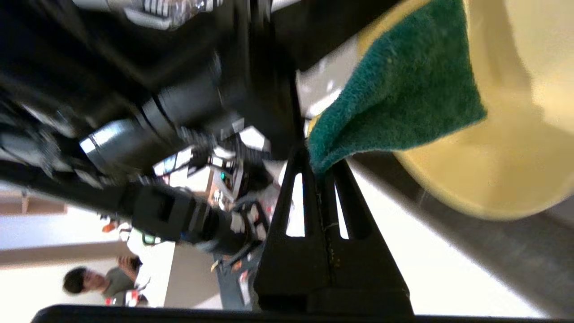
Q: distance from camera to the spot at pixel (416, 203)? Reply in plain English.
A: The camera's distance to the spot at pixel (416, 203) comes out to 0.276 m.
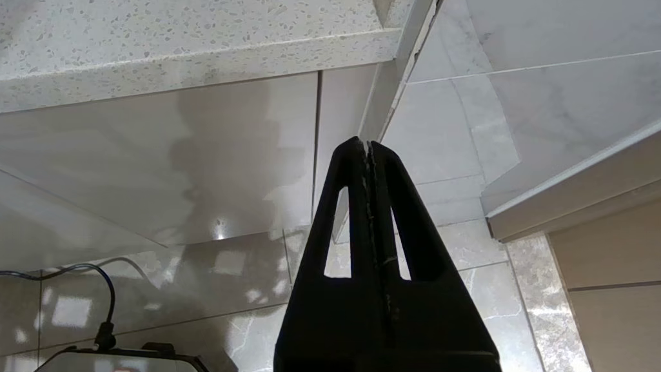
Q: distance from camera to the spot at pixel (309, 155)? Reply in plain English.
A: The camera's distance to the spot at pixel (309, 155) comes out to 0.541 m.
